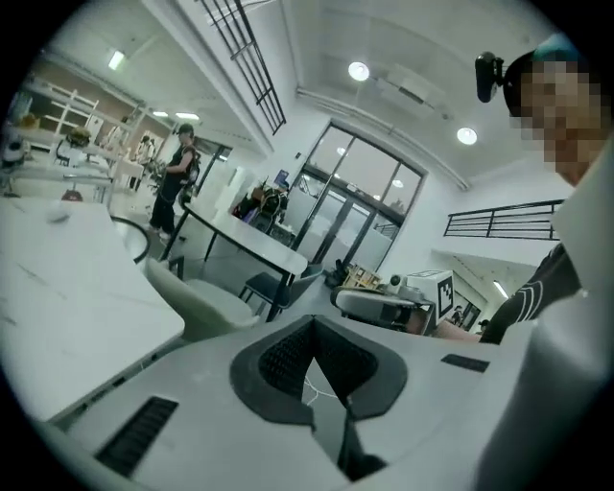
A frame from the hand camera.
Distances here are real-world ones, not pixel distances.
A straight line from pixel 404,149 to pixel 394,130 would be 64 cm long.
Between pixel 415,214 and pixel 318,203, the distance is 285 cm.
From where the picture was taken, pixel 404,149 is about 340 cm away.
The Euclidean distance from pixel 287,151 to pixel 264,152 measures 66 cm.
The distance between the lens and pixel 277,174 is 386 cm.
